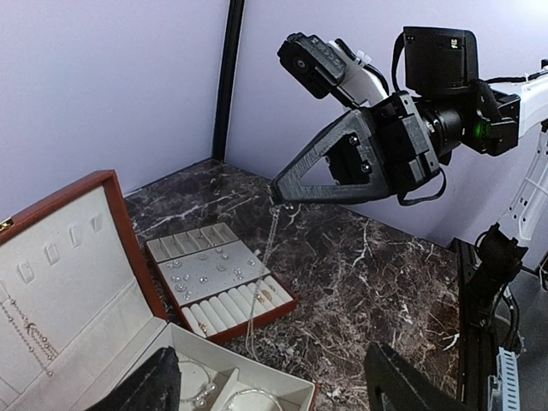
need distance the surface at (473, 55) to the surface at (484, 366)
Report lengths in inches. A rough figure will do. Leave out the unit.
17

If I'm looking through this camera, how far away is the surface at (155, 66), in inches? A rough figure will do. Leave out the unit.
22

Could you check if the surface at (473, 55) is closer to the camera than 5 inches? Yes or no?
no

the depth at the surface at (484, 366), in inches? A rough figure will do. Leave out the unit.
13

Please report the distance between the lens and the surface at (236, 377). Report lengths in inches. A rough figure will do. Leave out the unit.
11

